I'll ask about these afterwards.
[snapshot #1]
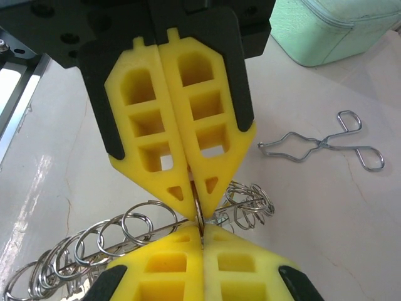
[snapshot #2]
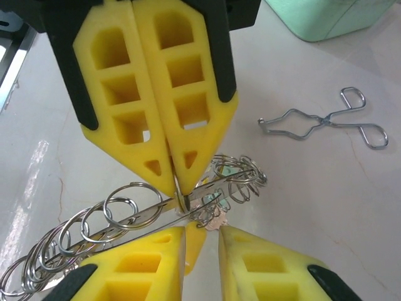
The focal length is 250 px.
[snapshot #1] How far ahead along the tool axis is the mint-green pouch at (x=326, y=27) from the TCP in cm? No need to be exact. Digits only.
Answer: 35
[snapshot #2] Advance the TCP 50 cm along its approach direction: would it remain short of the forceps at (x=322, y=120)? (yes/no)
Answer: no
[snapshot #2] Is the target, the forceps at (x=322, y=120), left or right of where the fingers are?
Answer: right
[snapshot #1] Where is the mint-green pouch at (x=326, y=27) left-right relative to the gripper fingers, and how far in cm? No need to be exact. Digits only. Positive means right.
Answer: 19
